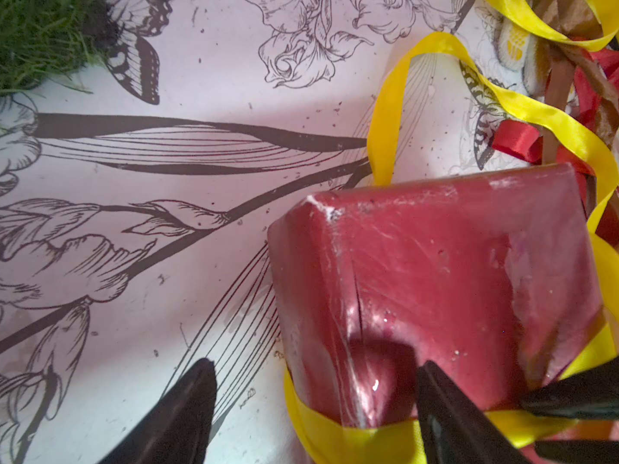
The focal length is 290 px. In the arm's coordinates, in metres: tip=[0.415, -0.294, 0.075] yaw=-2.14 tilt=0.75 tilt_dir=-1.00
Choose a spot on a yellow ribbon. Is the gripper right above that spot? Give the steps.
Yellow ribbon: at (356, 443)
Where the gripper would land: (318, 376)
Offset right in the image ~ 0.007 m
Offset up in the image ~ -0.015 m
Image right, in the arm's axes = (cos(yaw), sin(yaw)) = (cos(-2.14), sin(-2.14)) = (-0.539, -0.842)
Image up, in the arm's axes = (-sin(yaw), cos(yaw)) = (0.842, -0.539)
Move = offset right * image right + offset up * image up = 0.007 * (-0.539, -0.842) + (-0.015) * (0.842, -0.539) = (-0.016, 0.002) m
Target = tip + move = (0.415, -0.294) + (-0.016, 0.002) = (0.399, -0.292) m
Distance to move = sqrt((-0.016)**2 + 0.002**2) = 0.016 m
Lined up (within 0.02 m)? 0.016 < 0.02, so yes
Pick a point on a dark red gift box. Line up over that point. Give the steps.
Dark red gift box: at (455, 271)
Where the gripper would land: (318, 376)
Offset right in the image ~ 0.044 m
Offset up in the image ~ 0.031 m
Image right, in the arm's axes = (cos(yaw), sin(yaw)) = (cos(-2.14), sin(-2.14)) = (-0.539, -0.842)
Image up, in the arm's axes = (-sin(yaw), cos(yaw)) = (0.842, -0.539)
Move = offset right * image right + offset up * image up = 0.044 * (-0.539, -0.842) + 0.031 * (0.842, -0.539) = (0.002, -0.054) m
Target = tip + move = (0.415, -0.294) + (0.002, -0.054) = (0.417, -0.348) m
Distance to move = sqrt(0.002**2 + (-0.054)**2) = 0.054 m
Lined up to begin with (within 0.02 m)? 0.054 >= 0.02, so no
